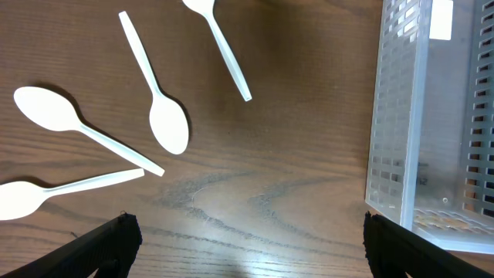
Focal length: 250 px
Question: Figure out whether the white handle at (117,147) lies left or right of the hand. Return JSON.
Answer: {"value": "left"}

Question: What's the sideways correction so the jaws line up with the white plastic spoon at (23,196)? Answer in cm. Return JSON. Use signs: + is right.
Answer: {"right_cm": -24.5}

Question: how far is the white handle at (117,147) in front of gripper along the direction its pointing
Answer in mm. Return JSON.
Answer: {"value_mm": 170}

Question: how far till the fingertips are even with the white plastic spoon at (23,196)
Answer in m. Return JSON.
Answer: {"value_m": 0.143}

